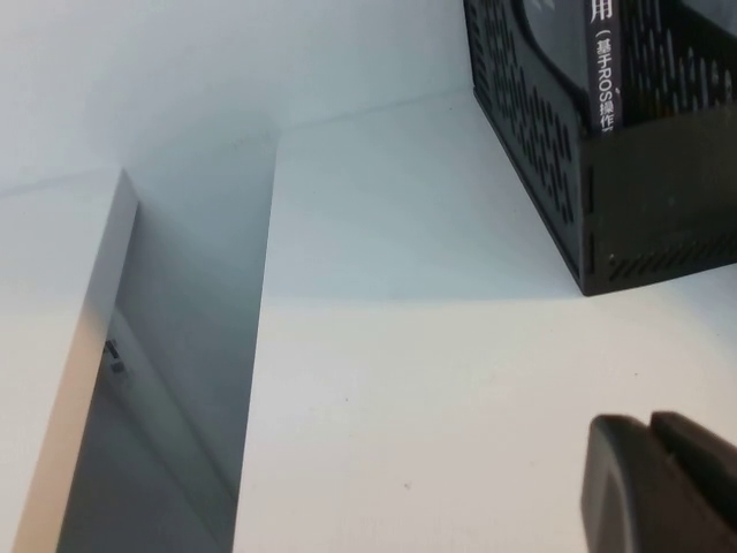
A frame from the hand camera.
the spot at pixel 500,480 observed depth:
30.0 centimetres
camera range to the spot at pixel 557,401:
32.5 centimetres
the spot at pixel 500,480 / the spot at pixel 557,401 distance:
5.0 centimetres
